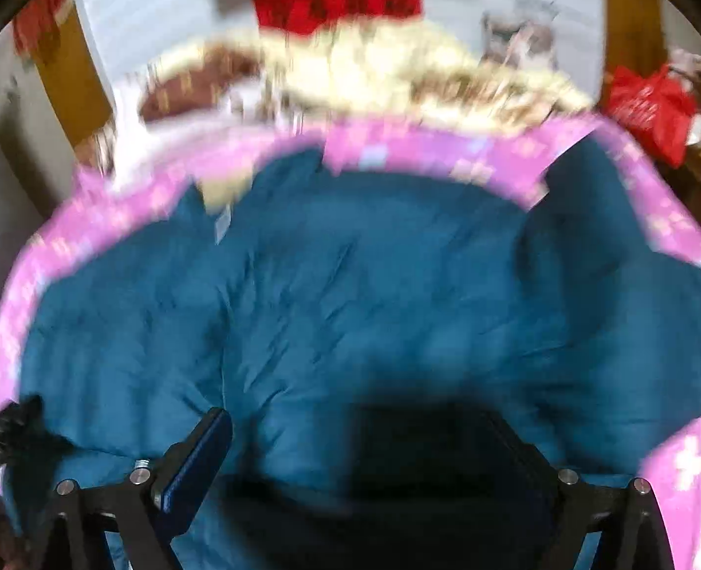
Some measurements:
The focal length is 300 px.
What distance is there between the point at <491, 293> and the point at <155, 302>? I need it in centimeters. About 25.5 cm.
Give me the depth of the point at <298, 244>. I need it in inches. I'd say 8.8 in.
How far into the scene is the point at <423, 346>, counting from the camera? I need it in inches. Somewhere near 6.4 in.
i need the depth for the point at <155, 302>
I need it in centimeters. Estimated at 21.7 cm.
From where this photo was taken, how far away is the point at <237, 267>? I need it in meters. Looks like 0.222 m.
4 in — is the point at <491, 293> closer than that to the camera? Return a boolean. False
